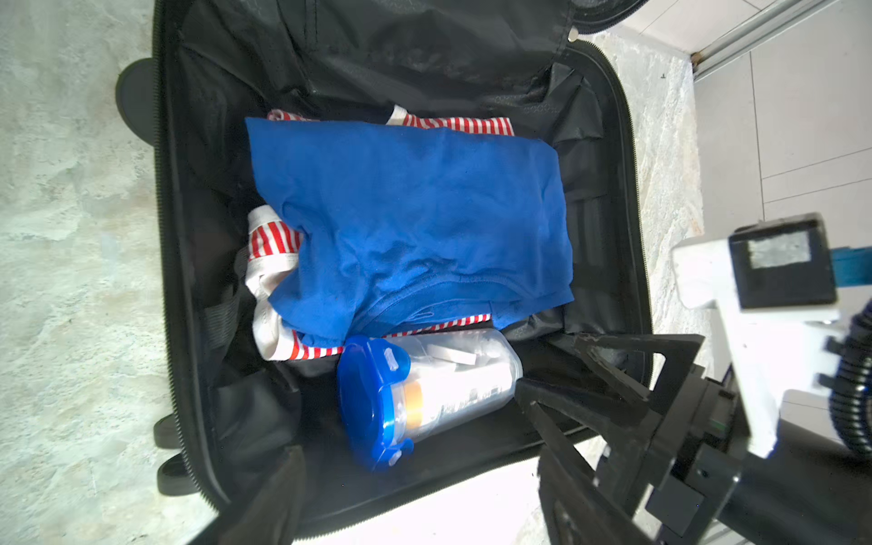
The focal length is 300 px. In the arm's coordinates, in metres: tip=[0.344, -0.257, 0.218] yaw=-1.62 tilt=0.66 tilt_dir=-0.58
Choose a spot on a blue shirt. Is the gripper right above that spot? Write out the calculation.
Blue shirt: at (405, 217)
Going straight down, the gripper lands at: (346, 378)
Gap right in the picture ≈ 0.044 m
Gap up in the picture ≈ 0.120 m
Picture right, in the arm's axes = (cos(yaw), sin(yaw)) = (cos(-1.62), sin(-1.62)) = (-0.049, -0.999)
Picture up, in the arm's axes = (-sin(yaw), cos(yaw)) = (0.999, -0.049)
Move = gap right × picture right + gap up × picture up = 0.044 × (-0.049, -0.999) + 0.120 × (0.999, -0.049) = (0.118, -0.050) m
New position = tip + move = (0.344, -0.257) + (0.118, -0.050) = (0.462, -0.307) m
Distance to move = √(0.118² + (-0.050)²) = 0.128 m
Lined up (within 0.02 m)? 0.128 ≥ 0.02, so no
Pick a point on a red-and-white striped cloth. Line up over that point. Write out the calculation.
Red-and-white striped cloth: at (274, 241)
Going straight down, the gripper lands at: (346, 378)
Gap right in the picture ≈ -0.054 m
Gap up in the picture ≈ 0.093 m
Picture right, in the arm's axes = (cos(yaw), sin(yaw)) = (cos(-1.62), sin(-1.62)) = (-0.049, -0.999)
Picture up, in the arm's axes = (-sin(yaw), cos(yaw)) = (0.999, -0.049)
Move = gap right × picture right + gap up × picture up = -0.054 × (-0.049, -0.999) + 0.093 × (0.999, -0.049) = (0.096, 0.049) m
New position = tip + move = (0.344, -0.257) + (0.096, 0.049) = (0.440, -0.208) m
Distance to move = √(0.096² + 0.049²) = 0.108 m
Lined up before the move (within 0.02 m)? 0.108 ≥ 0.02, so no
